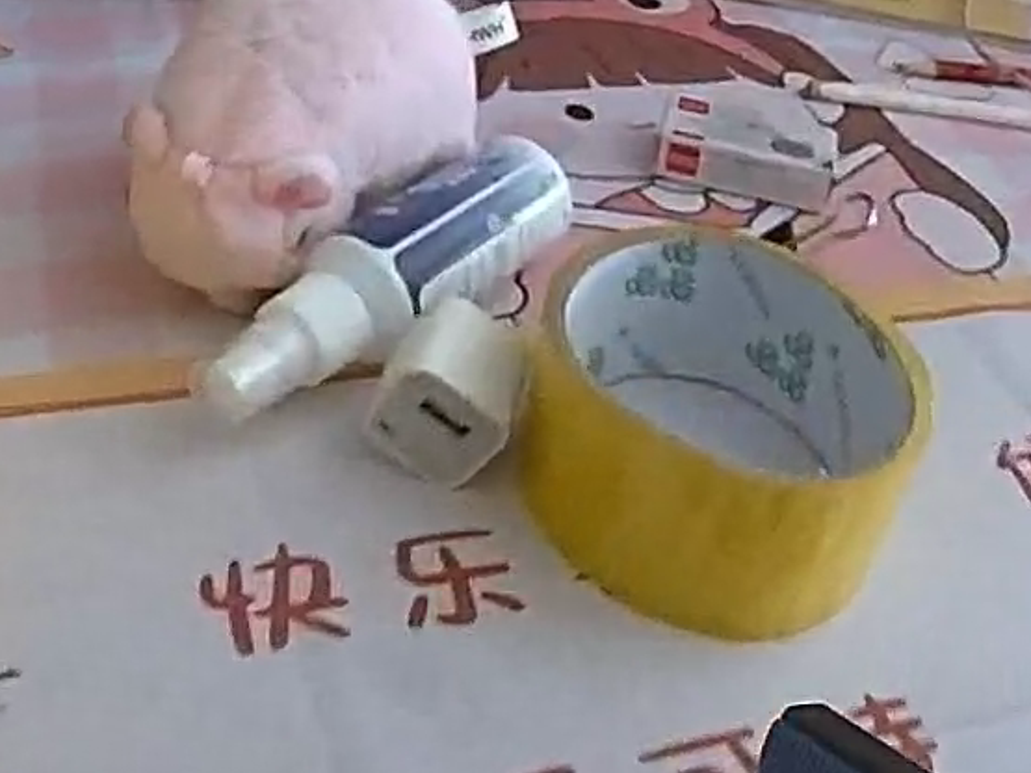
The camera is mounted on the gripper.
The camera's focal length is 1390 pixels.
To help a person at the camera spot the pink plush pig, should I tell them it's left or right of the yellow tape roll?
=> left
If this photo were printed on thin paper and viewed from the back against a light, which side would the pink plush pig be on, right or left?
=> right
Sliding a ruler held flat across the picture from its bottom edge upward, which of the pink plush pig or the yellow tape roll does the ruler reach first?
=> the yellow tape roll
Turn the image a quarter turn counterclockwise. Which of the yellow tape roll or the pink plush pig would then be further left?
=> the pink plush pig
